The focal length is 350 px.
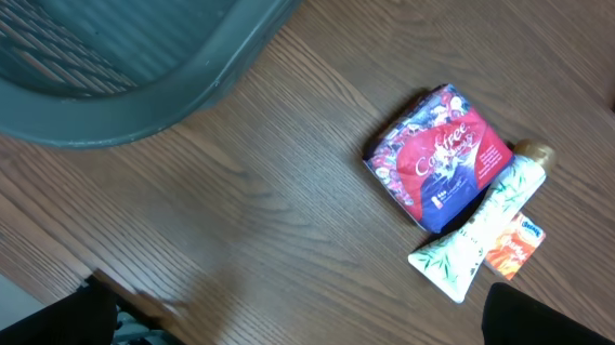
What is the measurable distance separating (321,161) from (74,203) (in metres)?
0.286

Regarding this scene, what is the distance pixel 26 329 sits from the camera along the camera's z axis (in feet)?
0.209

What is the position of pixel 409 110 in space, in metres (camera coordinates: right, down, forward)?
(0.113, -0.068, 0.393)

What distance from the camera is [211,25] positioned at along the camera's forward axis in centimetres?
40.0

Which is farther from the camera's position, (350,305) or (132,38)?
(350,305)

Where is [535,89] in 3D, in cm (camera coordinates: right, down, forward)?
(29.7, -10.9, 46.7)

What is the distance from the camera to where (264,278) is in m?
0.418

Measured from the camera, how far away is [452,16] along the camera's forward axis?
0.447m

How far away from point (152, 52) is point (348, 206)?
0.289 metres

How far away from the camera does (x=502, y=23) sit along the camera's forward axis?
18.01 inches

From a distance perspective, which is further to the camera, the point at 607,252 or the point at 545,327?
the point at 607,252

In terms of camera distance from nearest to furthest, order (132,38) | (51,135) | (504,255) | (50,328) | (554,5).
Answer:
(50,328)
(51,135)
(132,38)
(504,255)
(554,5)

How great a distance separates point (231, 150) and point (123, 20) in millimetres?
188

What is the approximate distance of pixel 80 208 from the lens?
1.257 ft

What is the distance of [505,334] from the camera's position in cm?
8.5

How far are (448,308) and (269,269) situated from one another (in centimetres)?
23.9

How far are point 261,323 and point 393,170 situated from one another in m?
0.240

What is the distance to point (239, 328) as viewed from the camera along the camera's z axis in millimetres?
415

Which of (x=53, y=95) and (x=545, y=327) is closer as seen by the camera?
(x=545, y=327)

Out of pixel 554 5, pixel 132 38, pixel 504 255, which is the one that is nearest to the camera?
pixel 132 38

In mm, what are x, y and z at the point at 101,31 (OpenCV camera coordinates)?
(-230, -157, 383)

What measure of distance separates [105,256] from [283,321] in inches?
8.69

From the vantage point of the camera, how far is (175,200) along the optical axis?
0.400m
